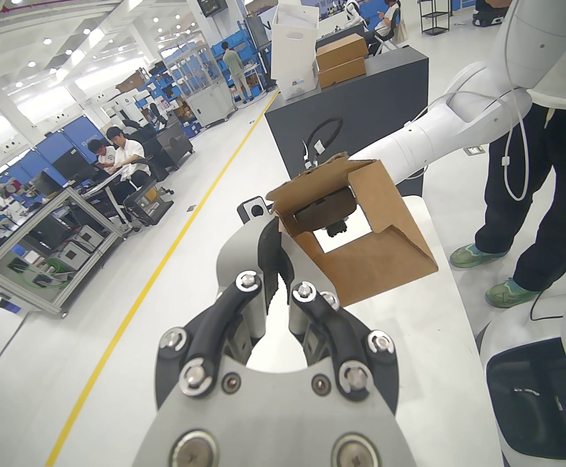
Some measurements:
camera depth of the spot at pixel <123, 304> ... 191.7 cm
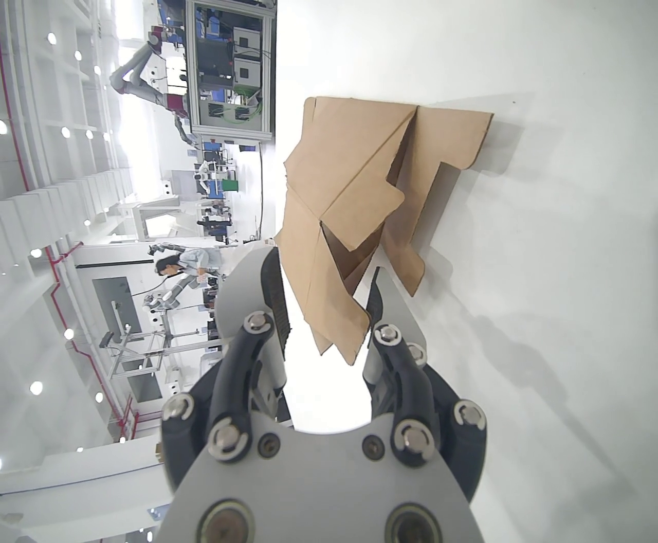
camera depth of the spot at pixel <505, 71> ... 8.7 cm
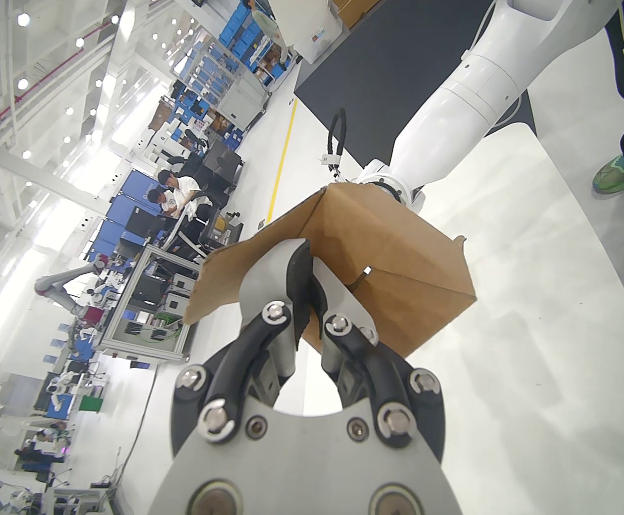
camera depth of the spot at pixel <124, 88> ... 588.6 cm
